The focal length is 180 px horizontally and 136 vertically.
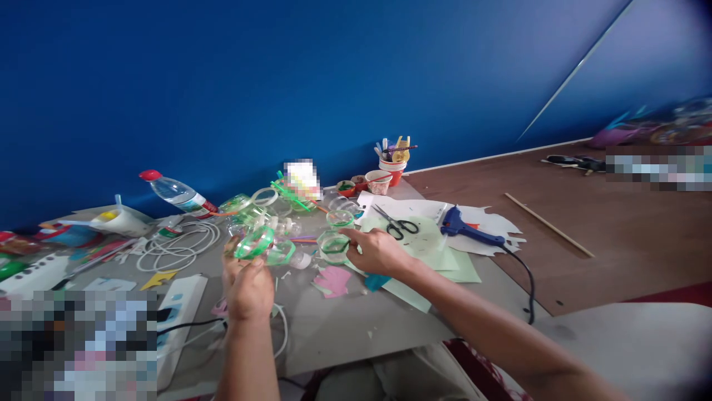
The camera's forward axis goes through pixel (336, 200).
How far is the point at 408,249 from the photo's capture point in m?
0.38

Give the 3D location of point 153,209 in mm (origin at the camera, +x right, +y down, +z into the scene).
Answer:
(-569, 37, 551)

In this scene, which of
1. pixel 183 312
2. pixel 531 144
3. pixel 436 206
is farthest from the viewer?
pixel 531 144

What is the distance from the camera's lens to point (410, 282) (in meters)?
0.25

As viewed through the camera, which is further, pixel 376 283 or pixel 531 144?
pixel 531 144

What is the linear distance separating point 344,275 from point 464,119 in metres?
0.69

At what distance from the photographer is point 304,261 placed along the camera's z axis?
11.35 inches

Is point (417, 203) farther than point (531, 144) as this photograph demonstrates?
No

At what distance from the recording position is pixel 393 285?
0.32m

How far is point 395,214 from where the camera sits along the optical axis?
1.485ft

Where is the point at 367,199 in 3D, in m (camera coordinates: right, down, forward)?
(0.089, -0.005, 0.507)

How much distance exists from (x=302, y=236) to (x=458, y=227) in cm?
35.0

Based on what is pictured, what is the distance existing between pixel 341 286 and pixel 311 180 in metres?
0.33

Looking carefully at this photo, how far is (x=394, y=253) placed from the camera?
262mm

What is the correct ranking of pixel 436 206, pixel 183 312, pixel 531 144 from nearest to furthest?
pixel 183 312 → pixel 436 206 → pixel 531 144

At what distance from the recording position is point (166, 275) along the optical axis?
40.5cm

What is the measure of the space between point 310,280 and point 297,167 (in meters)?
0.35

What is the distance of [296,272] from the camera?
37.1 cm

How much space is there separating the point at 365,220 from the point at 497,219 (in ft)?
0.97

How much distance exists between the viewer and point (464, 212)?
1.414 feet

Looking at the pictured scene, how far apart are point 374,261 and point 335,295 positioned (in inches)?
5.67

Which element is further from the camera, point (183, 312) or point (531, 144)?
point (531, 144)

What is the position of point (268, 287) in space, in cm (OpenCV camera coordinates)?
(-10.0, 16.9, 26.0)
